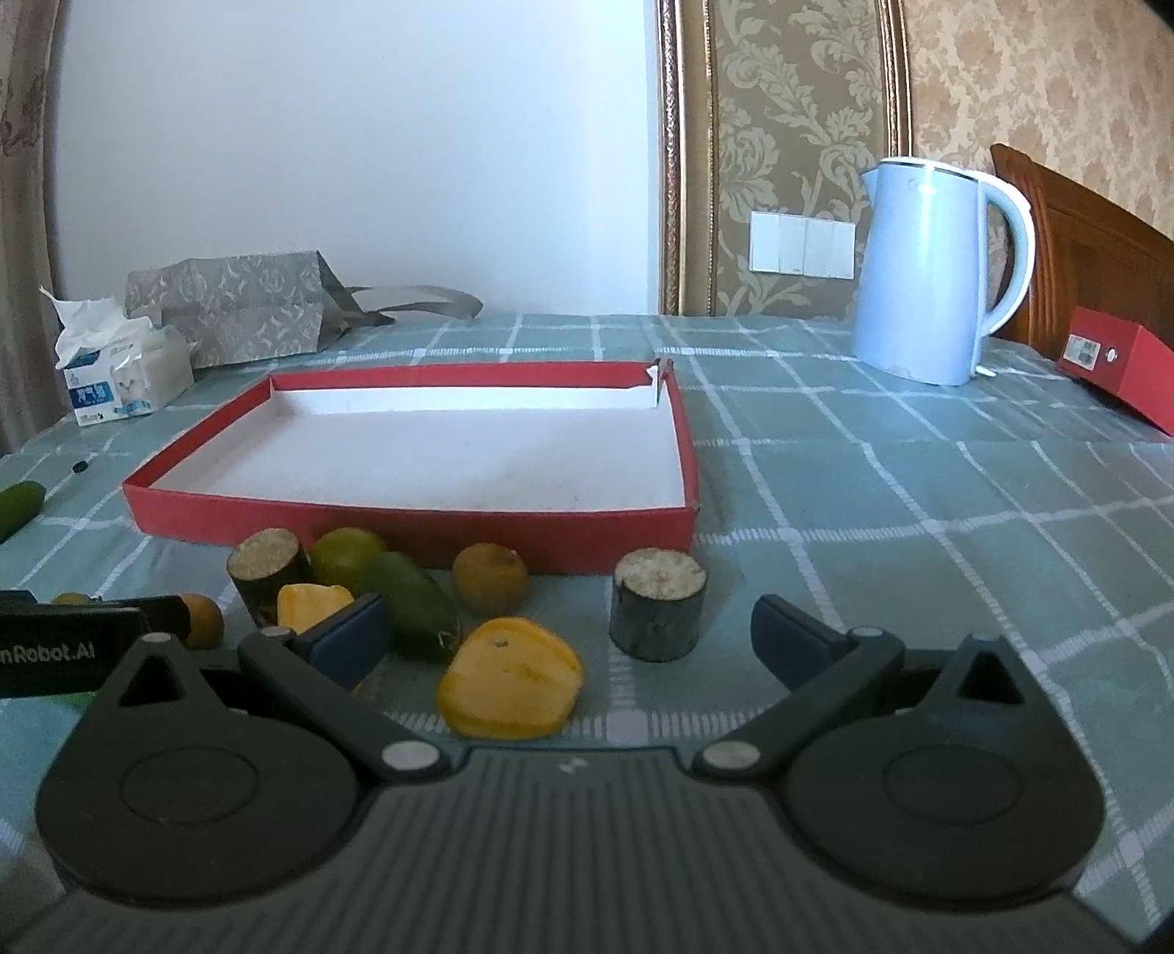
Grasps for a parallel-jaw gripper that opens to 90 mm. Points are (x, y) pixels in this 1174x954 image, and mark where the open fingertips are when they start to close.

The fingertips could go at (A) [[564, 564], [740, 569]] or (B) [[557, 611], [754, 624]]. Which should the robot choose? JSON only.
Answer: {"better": "B", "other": "slips"}

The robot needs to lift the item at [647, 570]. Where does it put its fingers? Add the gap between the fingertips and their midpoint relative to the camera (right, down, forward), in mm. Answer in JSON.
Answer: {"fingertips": [[586, 610], [727, 624]], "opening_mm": 54, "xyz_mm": [32, 57, 200]}

